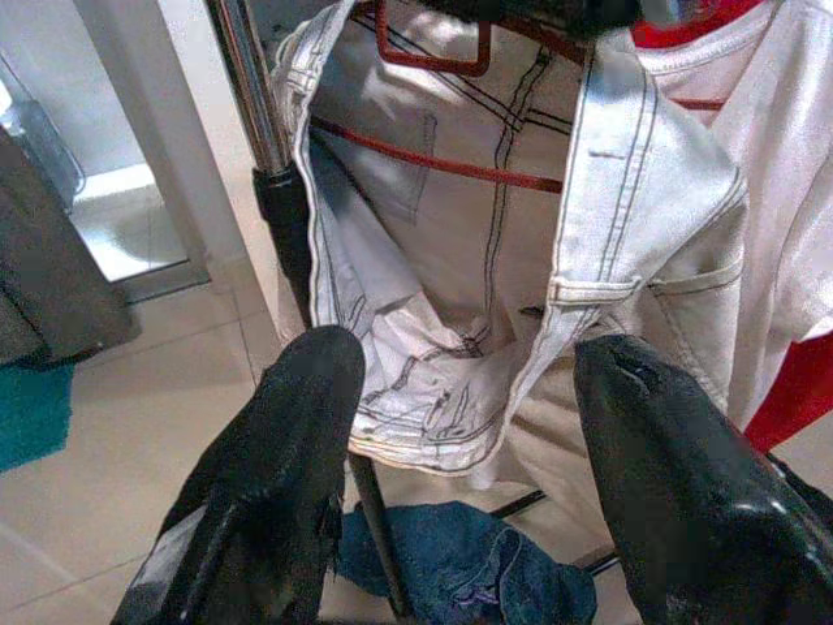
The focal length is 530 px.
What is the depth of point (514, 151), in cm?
32.2
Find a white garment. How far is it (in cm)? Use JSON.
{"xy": [392, 259], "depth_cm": 44.5}
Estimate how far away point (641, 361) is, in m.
0.083
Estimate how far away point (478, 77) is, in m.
0.311
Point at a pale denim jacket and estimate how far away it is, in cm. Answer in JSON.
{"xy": [648, 235], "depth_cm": 24.9}
